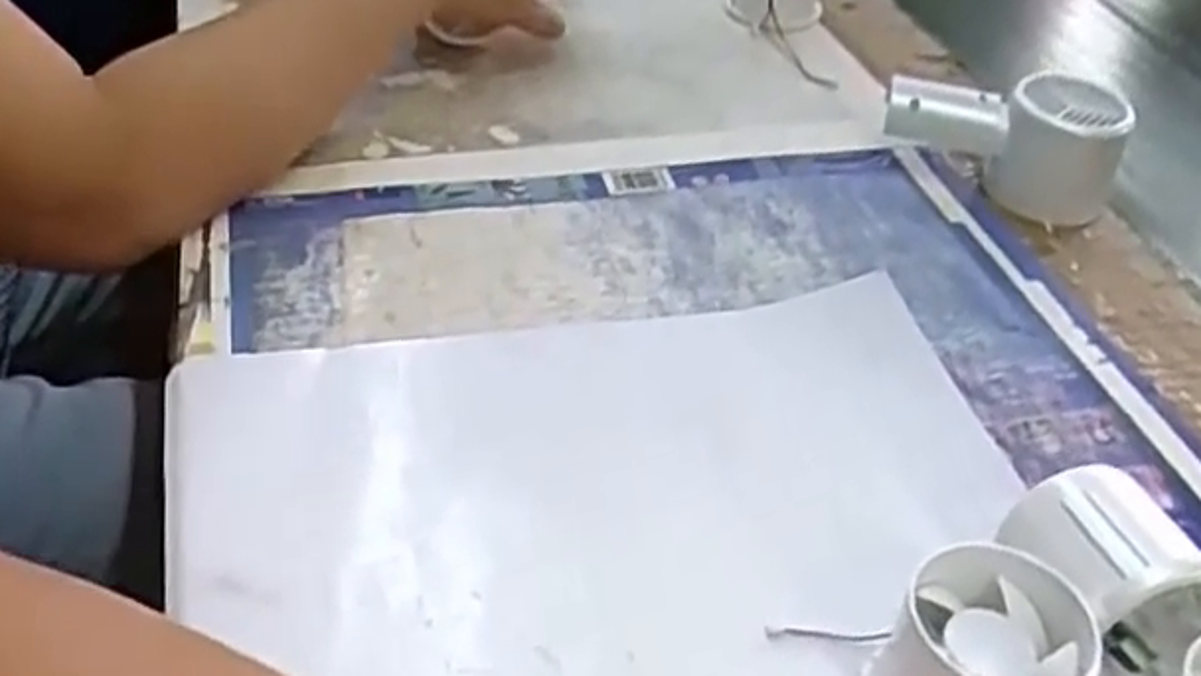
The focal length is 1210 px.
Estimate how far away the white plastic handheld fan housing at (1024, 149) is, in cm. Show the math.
Edges: (887, 87), (1116, 172)
Physical span ~ 11.9 cm
Span in the image = sqrt((1116 - 887)**2 + (172 - 87)**2) = 244 px
Depth = focal length * physical span / span in the image = 1210 * 11.9 / 244 = 59.0 cm
